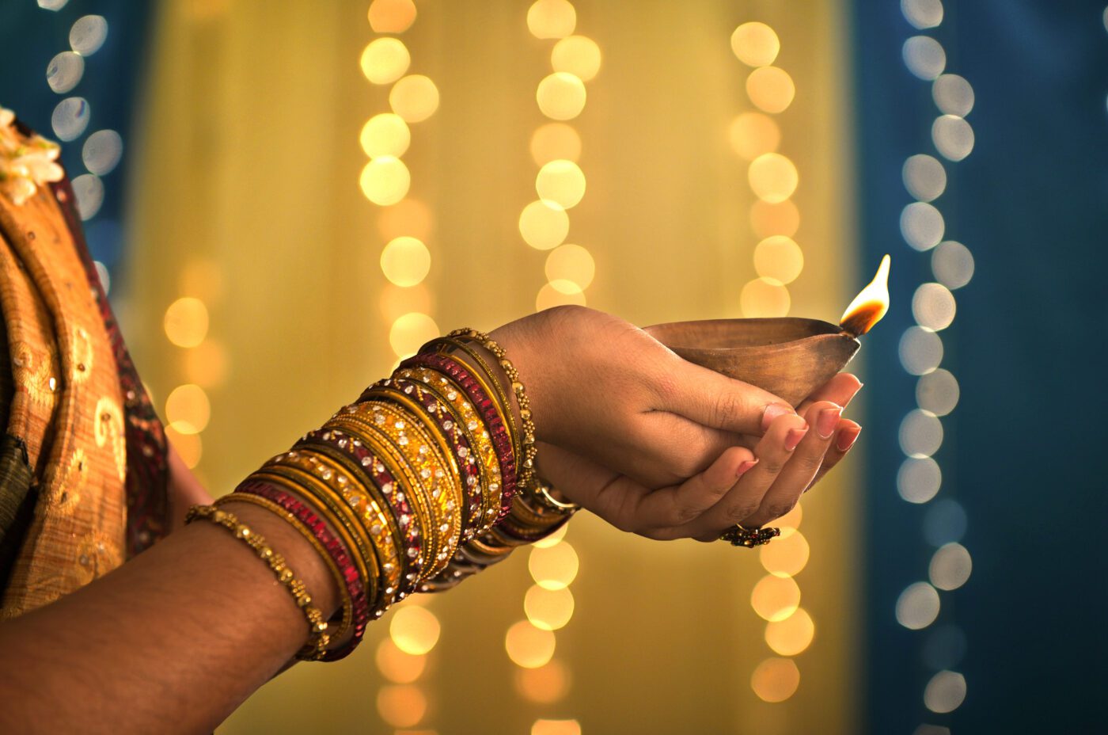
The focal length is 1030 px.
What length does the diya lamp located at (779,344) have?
12.0 cm
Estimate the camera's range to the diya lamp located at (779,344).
51.8 cm
